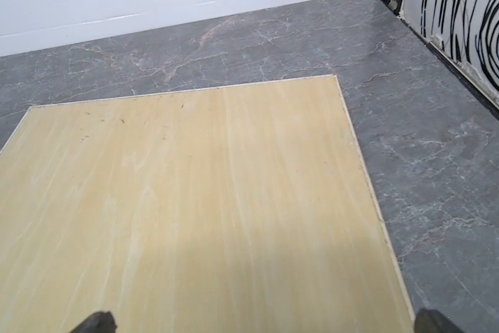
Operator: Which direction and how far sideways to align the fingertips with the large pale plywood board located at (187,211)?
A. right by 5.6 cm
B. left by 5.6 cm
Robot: B.
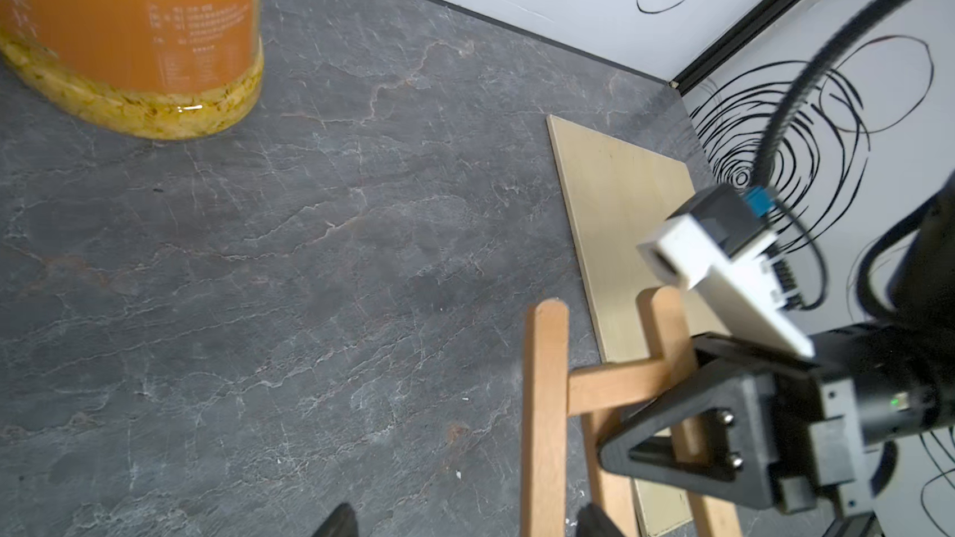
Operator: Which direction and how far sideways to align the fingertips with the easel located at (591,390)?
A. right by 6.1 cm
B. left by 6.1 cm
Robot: A.
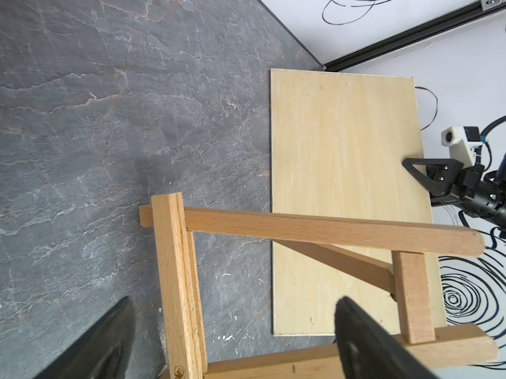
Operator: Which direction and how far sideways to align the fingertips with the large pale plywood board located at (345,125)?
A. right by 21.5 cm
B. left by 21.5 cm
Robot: A.
